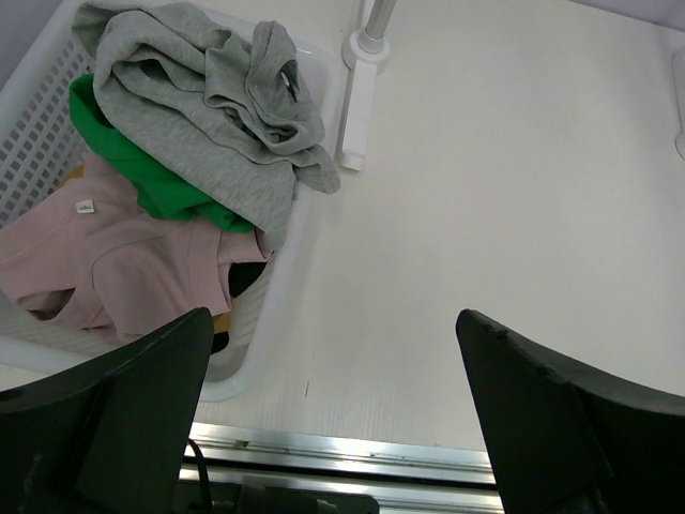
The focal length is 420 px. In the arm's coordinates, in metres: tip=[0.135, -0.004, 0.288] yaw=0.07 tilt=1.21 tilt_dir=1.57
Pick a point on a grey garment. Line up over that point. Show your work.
Grey garment: pixel (219, 106)
Spot straight below the gripper: (288, 372)
Offset right in the picture ≈ -0.073 m
Offset up in the picture ≈ 0.189 m
Picture right, in the arm's axes = (cos(yaw), sin(yaw)) = (cos(0.07), sin(0.07)) = (0.998, 0.070)
Picture up, in the arm's axes = (-sin(yaw), cos(yaw)) = (-0.070, 0.998)
Move = offset right × picture right + offset up × picture up = -0.073 × (0.998, 0.070) + 0.189 × (-0.070, 0.998) = (-0.086, 0.184) m
Goal = tip + move = (0.135, -0.004) + (-0.086, 0.184) = (0.049, 0.180) m
Distance to move = √((-0.086)² + 0.184²) = 0.203 m
Lined up already (within 0.02 m)? 0.203 ≥ 0.02, so no
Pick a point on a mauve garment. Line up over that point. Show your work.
Mauve garment: pixel (118, 272)
Spot straight below the gripper: (288, 372)
Offset right in the picture ≈ -0.137 m
Offset up in the picture ≈ 0.062 m
Picture right, in the arm's axes = (cos(yaw), sin(yaw)) = (cos(0.07), sin(0.07)) = (0.998, 0.070)
Picture up, in the arm's axes = (-sin(yaw), cos(yaw)) = (-0.070, 0.998)
Move = offset right × picture right + offset up × picture up = -0.137 × (0.998, 0.070) + 0.062 × (-0.070, 0.998) = (-0.141, 0.052) m
Goal = tip + move = (0.135, -0.004) + (-0.141, 0.052) = (-0.006, 0.048) m
Distance to move = √((-0.141)² + 0.052²) = 0.150 m
Lined up already (within 0.02 m)? 0.150 ≥ 0.02, so no
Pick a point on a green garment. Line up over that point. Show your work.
Green garment: pixel (167, 197)
Spot straight below the gripper: (288, 372)
Offset right in the picture ≈ -0.102 m
Offset up in the picture ≈ 0.111 m
Picture right, in the arm's axes = (cos(yaw), sin(yaw)) = (cos(0.07), sin(0.07)) = (0.998, 0.070)
Picture up, in the arm's axes = (-sin(yaw), cos(yaw)) = (-0.070, 0.998)
Move = offset right × picture right + offset up × picture up = -0.102 × (0.998, 0.070) + 0.111 × (-0.070, 0.998) = (-0.110, 0.104) m
Goal = tip + move = (0.135, -0.004) + (-0.110, 0.104) = (0.025, 0.100) m
Distance to move = √((-0.110)² + 0.104²) = 0.151 m
Lined up already (within 0.02 m)? 0.151 ≥ 0.02, so no
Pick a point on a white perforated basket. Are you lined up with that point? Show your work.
White perforated basket: pixel (41, 147)
Spot straight below the gripper: (288, 372)
Offset right in the picture ≈ -0.240 m
Offset up in the picture ≈ 0.189 m
Picture right, in the arm's axes = (cos(yaw), sin(yaw)) = (cos(0.07), sin(0.07)) = (0.998, 0.070)
Picture up, in the arm's axes = (-sin(yaw), cos(yaw)) = (-0.070, 0.998)
Move = offset right × picture right + offset up × picture up = -0.240 × (0.998, 0.070) + 0.189 × (-0.070, 0.998) = (-0.253, 0.172) m
Goal = tip + move = (0.135, -0.004) + (-0.253, 0.172) = (-0.118, 0.168) m
Distance to move = √((-0.253)² + 0.172²) = 0.306 m
Lined up (within 0.02 m)? 0.306 ≥ 0.02, so no
